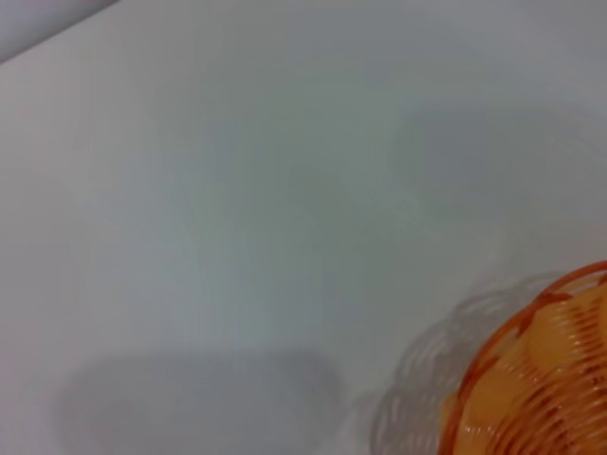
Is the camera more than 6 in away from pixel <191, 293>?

Yes.

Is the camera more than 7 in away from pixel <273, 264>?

Yes.

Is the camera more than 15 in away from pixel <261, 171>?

No.

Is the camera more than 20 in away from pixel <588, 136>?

No.

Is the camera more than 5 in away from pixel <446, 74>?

Yes.

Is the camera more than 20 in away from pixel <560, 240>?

No.

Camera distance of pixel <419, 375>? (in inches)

8.9

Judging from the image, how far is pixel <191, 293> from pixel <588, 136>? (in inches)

7.9

